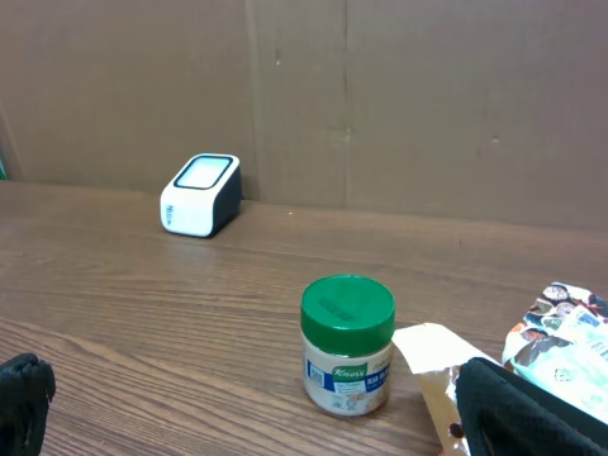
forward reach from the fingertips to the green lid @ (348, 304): 0.165 metres
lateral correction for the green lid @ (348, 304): right
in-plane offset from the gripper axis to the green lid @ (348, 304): right by 0.059 metres, down by 0.097 metres
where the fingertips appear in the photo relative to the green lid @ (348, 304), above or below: below
